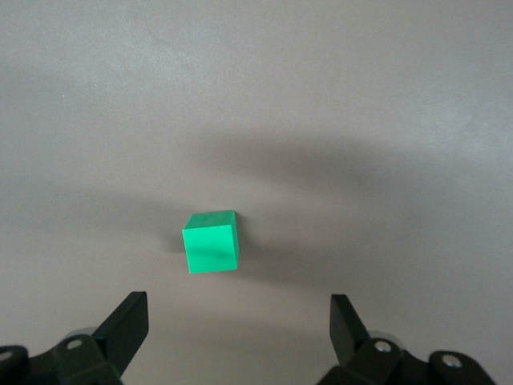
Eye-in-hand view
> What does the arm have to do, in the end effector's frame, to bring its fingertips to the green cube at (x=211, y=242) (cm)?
It's 2.1 centimetres left, 2.8 centimetres up and 4.4 centimetres forward.
